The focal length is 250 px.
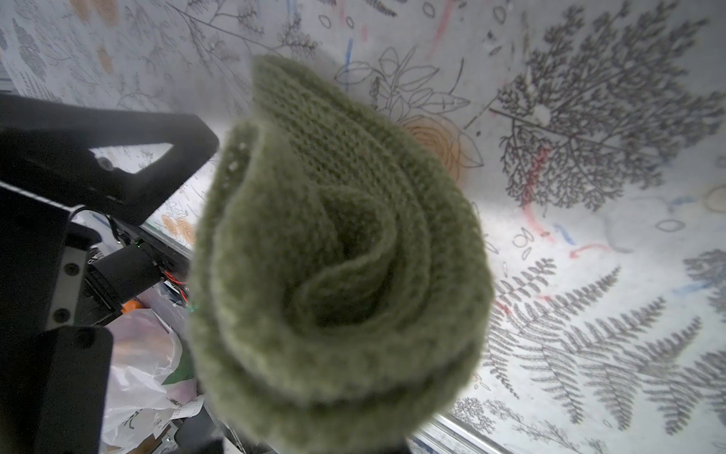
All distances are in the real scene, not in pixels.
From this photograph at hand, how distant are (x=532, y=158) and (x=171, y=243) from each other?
0.404 m

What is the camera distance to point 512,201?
11.1 centimetres

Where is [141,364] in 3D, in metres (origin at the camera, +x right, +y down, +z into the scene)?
(-0.440, 0.259, 0.512)

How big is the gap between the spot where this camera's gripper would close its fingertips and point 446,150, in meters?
0.093

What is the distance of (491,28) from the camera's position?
0.089 m

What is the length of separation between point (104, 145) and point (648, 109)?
0.596 ft

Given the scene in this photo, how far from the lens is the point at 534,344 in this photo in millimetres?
137

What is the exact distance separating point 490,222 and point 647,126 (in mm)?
56

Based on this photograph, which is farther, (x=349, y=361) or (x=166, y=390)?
(x=166, y=390)

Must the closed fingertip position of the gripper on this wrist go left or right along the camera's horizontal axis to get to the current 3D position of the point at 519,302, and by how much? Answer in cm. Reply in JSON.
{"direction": "right", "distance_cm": 8.1}

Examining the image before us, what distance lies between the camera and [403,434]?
0.206ft

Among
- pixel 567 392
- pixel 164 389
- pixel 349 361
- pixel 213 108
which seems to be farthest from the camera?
pixel 164 389

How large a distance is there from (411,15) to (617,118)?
3.13 inches

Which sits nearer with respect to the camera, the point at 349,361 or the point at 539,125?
the point at 349,361

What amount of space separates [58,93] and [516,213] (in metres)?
0.496

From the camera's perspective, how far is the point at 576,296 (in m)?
0.115

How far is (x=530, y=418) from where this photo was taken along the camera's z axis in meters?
0.161

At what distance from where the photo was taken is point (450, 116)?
0.108 metres

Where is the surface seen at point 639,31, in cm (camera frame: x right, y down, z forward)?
(8.1, -5.3, 7.3)

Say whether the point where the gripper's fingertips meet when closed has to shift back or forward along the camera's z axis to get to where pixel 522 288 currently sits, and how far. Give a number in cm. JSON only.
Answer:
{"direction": "forward", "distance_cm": 3.1}

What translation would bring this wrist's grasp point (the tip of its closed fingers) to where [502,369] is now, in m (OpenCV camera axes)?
(0.087, 0.030, 0.060)

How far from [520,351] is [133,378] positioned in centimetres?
69.5

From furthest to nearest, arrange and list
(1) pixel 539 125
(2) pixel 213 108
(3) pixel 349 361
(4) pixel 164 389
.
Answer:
1. (4) pixel 164 389
2. (2) pixel 213 108
3. (1) pixel 539 125
4. (3) pixel 349 361

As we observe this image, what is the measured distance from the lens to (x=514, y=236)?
117 millimetres

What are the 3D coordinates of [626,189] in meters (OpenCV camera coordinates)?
(0.095, -0.012, 0.090)

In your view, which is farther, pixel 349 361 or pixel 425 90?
pixel 425 90

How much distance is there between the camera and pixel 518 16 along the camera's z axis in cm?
8.4
